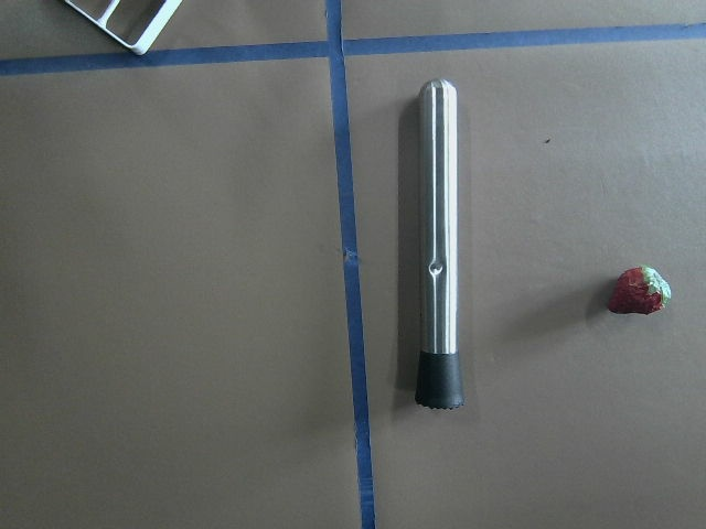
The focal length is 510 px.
- Estimate how far from the lens the surface at (x=353, y=347) is.
- about 0.35 m
- What is the distance between the camera and the surface at (x=381, y=79)?
- about 0.33 m
- What's the depth of the surface at (x=569, y=302) in this frame?
- about 0.35 m
- Tell me the distance from the viewpoint to the surface at (x=487, y=276).
- about 0.35 m
